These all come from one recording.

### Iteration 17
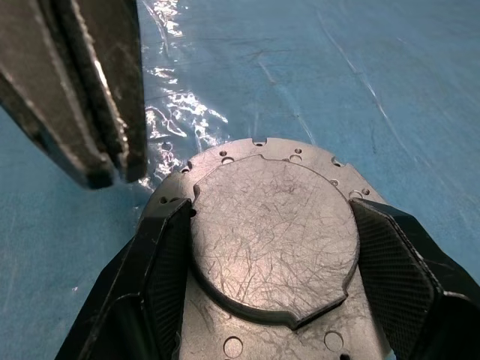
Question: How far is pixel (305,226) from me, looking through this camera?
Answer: about 9.2 centimeters

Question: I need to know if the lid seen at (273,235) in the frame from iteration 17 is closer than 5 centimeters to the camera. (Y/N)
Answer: N


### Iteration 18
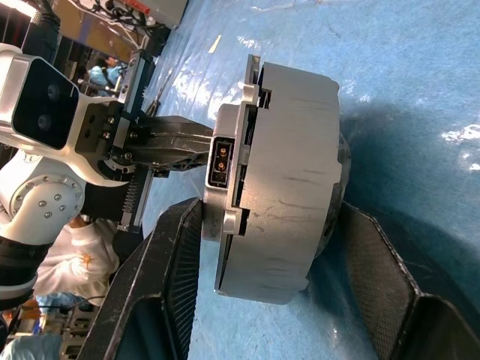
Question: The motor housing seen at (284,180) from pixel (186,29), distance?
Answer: about 61.6 centimeters

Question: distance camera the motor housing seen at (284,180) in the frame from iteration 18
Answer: about 8.2 centimeters


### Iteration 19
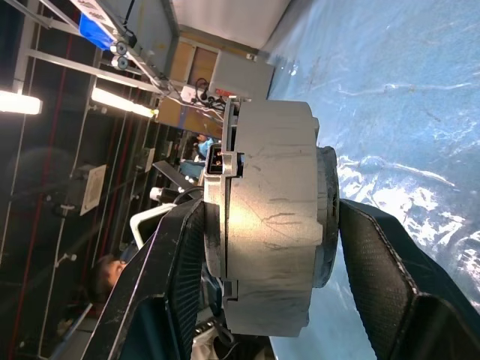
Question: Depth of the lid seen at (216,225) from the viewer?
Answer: about 9.6 centimeters

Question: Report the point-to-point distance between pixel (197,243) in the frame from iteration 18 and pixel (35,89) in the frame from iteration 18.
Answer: about 12.7 centimeters

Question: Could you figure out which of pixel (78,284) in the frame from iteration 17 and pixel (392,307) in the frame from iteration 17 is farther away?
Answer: pixel (78,284) in the frame from iteration 17

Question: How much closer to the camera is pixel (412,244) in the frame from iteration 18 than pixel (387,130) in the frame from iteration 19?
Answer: 16.9 centimeters

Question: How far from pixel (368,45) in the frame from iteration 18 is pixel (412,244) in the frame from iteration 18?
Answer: about 10.3 centimeters

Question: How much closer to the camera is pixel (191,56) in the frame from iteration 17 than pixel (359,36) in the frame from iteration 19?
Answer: 11.6 centimeters

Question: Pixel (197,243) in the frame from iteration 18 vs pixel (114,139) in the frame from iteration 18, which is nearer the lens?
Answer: pixel (197,243) in the frame from iteration 18

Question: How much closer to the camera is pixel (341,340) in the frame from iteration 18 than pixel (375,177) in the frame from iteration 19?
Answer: 13.4 centimeters

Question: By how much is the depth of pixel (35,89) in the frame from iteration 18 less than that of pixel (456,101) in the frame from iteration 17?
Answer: 6.0 centimeters

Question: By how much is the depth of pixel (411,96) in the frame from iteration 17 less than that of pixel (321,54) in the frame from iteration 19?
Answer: 25.7 centimeters

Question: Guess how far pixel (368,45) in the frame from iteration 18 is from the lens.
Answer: about 13.5 centimeters

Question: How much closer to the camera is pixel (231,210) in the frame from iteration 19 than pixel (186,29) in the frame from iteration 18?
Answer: 51.3 centimeters

